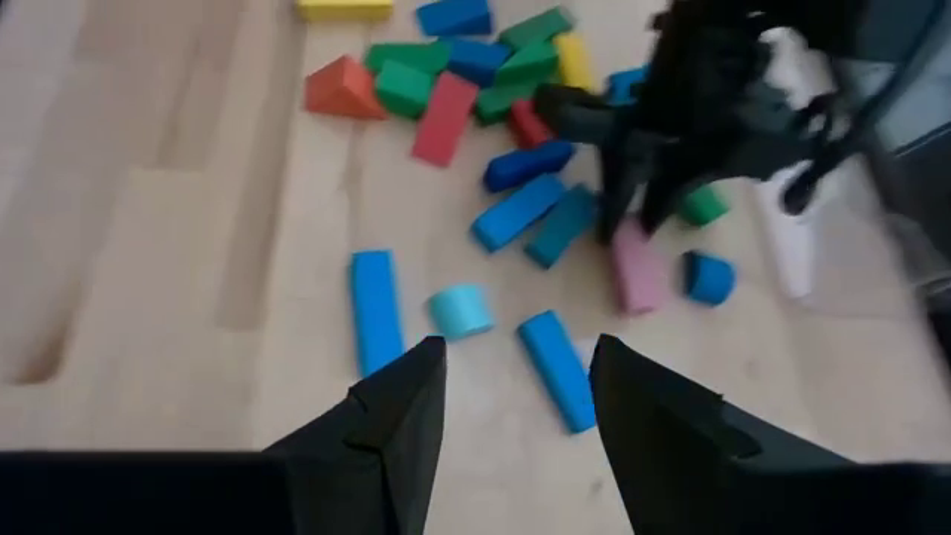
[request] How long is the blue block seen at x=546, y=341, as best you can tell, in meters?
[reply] Around 0.074 m long.
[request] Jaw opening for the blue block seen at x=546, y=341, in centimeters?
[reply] Roughly 2.6 cm.
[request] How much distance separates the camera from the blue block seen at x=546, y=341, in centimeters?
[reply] Somewhere near 30.4 cm.
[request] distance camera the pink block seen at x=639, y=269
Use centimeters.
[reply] Close to 34.7 cm.
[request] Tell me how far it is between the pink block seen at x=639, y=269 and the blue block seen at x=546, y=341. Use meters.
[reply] Best guess: 0.096 m.
